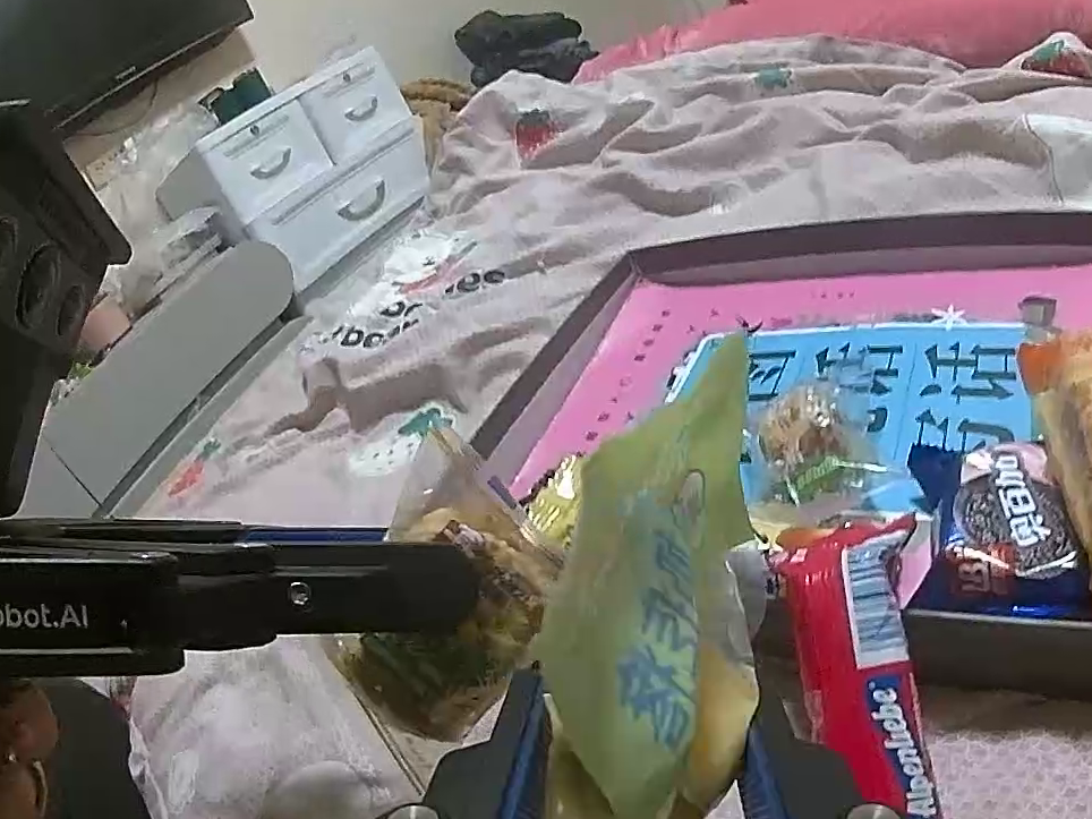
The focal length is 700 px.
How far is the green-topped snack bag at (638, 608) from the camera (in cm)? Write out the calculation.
True size ~ 3.2 cm
Edges: (543, 610), (741, 607)
Size in pixels = sqrt((741 - 543)**2 + (610 - 607)**2) = 198 px
Depth = focal length * true size / size in pixels = 700 * 3.2 / 198 = 11.3 cm
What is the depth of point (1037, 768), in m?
0.149
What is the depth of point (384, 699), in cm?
15.2
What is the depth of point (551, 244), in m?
0.473
